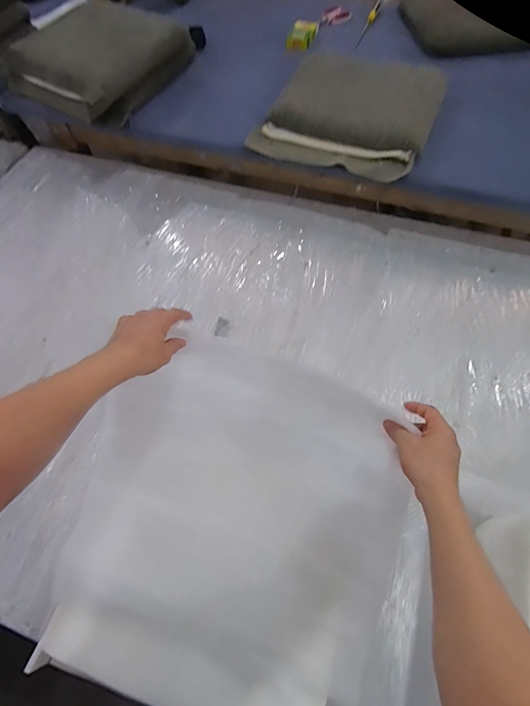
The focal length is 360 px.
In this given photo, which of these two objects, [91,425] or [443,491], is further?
[91,425]

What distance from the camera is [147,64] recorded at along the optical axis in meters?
1.01

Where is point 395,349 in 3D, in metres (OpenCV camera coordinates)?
(0.310, -0.008, 0.843)

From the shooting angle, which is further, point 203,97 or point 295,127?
point 203,97

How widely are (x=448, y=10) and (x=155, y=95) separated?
0.94 m

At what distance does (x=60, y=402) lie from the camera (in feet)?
1.26

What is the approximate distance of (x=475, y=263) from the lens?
941mm

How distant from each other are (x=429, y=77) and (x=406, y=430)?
3.278ft

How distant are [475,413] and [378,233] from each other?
1.784 feet

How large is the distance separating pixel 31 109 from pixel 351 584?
1635mm

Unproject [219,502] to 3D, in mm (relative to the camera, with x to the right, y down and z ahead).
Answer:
(-80, 263, 626)

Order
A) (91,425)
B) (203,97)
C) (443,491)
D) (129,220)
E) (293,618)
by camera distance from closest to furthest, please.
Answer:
(443,491)
(293,618)
(91,425)
(129,220)
(203,97)

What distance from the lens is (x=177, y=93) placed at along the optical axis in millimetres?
1190

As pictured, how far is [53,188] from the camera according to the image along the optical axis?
1141 mm

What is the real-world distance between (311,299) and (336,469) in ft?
1.53

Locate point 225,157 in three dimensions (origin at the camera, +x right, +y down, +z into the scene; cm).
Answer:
(-12.3, -61.5, 111.9)

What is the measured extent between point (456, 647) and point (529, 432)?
0.58 metres

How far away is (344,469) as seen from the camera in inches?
22.94

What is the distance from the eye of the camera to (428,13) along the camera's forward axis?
115.1 centimetres

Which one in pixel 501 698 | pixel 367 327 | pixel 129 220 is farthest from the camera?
pixel 129 220

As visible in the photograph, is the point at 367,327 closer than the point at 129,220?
Yes

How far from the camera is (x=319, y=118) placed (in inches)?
37.65

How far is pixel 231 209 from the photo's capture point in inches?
42.73
